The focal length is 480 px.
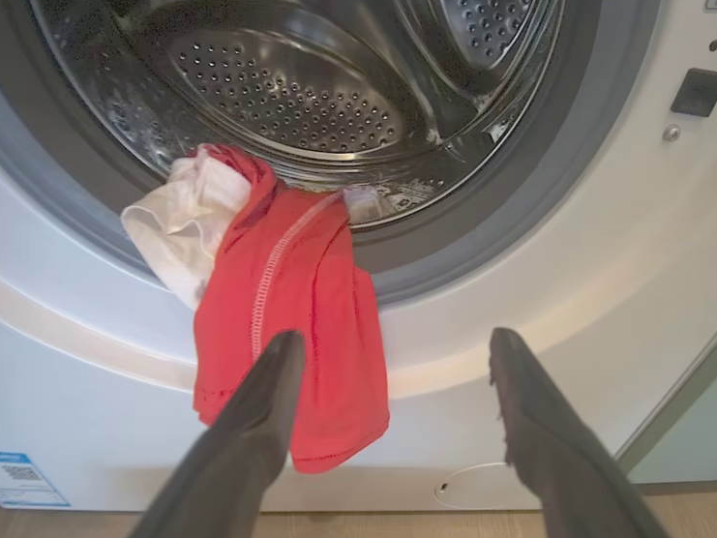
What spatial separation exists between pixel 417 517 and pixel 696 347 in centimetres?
35.5

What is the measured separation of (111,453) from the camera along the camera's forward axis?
1.395ft

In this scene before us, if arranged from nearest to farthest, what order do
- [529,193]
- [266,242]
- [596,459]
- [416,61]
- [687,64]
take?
[596,459] → [687,64] → [529,193] → [266,242] → [416,61]

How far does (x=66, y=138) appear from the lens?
0.29 m

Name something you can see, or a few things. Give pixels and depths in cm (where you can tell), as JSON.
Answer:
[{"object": "drum", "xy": [279, 87]}, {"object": "grey door seal", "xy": [604, 98], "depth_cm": 22.8}]

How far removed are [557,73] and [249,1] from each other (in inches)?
16.61

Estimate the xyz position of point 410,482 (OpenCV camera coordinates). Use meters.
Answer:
(0.051, 0.210, 0.462)

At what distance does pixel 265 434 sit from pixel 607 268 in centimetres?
27.3

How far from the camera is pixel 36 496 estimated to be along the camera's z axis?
19.08 inches

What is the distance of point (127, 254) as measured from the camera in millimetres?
301

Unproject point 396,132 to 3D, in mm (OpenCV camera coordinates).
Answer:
(50, -181, 639)

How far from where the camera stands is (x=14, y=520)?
1.709 ft

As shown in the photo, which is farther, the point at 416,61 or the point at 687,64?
the point at 416,61

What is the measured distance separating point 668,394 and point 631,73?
0.29m

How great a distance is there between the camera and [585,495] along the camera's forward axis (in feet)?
0.21

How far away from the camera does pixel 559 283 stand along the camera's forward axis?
1.008 feet

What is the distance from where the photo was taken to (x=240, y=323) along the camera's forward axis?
298 mm

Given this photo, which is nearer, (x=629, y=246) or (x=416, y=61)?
(x=629, y=246)
